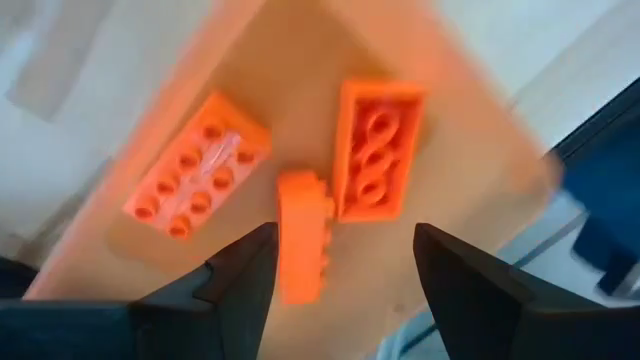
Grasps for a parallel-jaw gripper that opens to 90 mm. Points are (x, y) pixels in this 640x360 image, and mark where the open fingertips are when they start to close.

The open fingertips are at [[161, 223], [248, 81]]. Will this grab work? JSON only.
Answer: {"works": true}

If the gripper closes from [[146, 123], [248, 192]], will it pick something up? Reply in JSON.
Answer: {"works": true}

